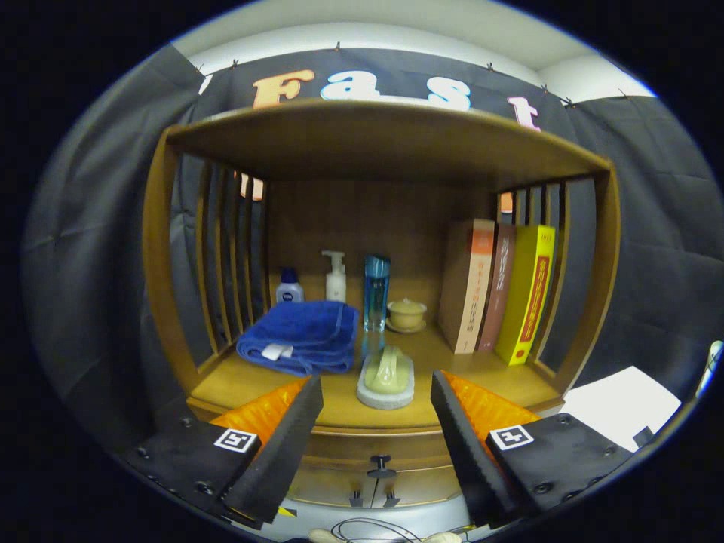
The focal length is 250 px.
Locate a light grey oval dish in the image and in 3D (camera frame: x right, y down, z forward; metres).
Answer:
(385, 378), at (0.029, 0.155, 0.282)

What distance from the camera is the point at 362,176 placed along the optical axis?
49.0 cm

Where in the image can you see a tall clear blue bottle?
(376, 292)

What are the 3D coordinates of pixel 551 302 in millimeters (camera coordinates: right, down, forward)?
(307, 55, 311)

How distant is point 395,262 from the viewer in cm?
56.4

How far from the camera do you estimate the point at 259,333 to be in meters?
0.367

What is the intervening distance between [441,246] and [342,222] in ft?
0.781

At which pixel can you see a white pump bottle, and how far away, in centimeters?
[335,277], 53.3 centimeters

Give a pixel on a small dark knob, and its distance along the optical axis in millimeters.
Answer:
[381,464], 236 millimeters

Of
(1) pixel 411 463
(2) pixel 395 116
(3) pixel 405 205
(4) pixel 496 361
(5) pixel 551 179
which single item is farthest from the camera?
(3) pixel 405 205

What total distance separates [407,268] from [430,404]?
0.359 m

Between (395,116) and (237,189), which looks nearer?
(395,116)

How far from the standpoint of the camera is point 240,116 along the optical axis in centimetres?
18.2

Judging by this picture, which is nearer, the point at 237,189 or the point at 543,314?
the point at 543,314

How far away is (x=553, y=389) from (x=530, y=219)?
0.353 metres

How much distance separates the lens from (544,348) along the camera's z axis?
0.335 m

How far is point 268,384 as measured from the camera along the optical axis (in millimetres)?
308

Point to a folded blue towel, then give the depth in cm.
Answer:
(299, 344), 35.4 cm

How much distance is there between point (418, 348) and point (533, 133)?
0.451 m

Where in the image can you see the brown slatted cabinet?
[158, 249]

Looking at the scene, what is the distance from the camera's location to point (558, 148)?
0.580 feet

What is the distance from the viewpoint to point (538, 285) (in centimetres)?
32.5

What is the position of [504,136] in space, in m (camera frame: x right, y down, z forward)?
(0.154, -0.175, 0.197)
